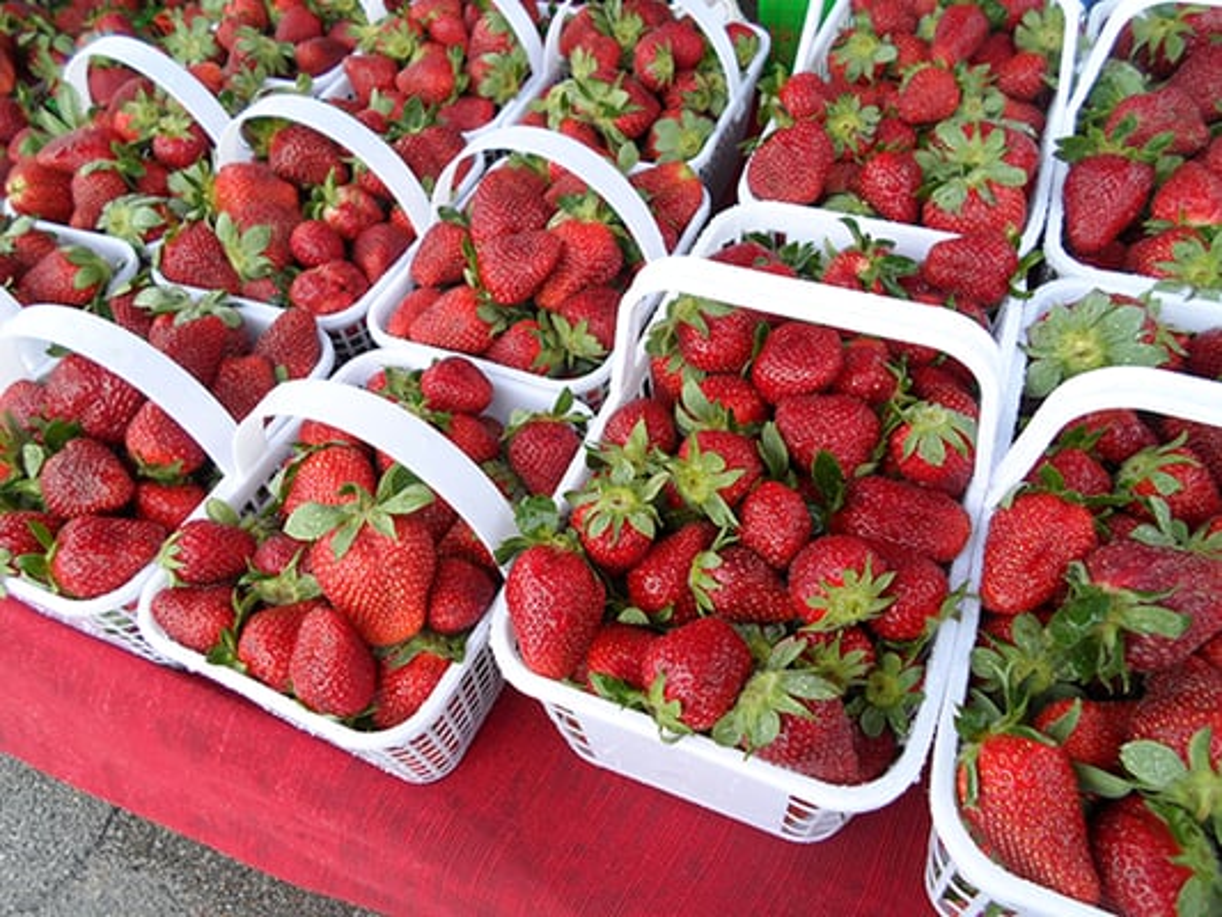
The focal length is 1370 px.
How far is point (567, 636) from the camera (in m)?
0.47
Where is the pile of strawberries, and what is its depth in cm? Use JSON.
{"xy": [760, 539], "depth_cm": 48.1}
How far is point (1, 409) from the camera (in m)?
0.59
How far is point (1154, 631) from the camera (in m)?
0.45
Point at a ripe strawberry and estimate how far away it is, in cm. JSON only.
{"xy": [1028, 812], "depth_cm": 42.4}
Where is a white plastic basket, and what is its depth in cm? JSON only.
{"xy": [698, 753], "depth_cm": 45.3}
